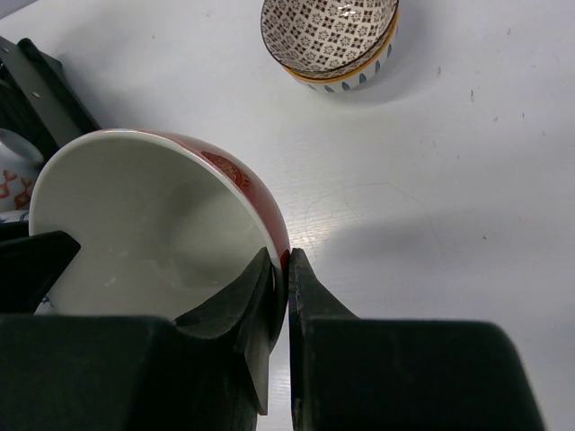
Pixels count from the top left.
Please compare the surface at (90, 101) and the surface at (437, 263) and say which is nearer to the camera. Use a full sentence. Comparing the surface at (90, 101) with the surface at (437, 263), the nearer to the camera is the surface at (437, 263).
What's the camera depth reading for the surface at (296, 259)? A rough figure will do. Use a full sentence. The photo places the surface at (296, 259) at a depth of 126 millimetres.
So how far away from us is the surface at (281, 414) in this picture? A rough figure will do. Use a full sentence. From the viewpoint of this photo, the surface at (281, 414) is 321 millimetres away.
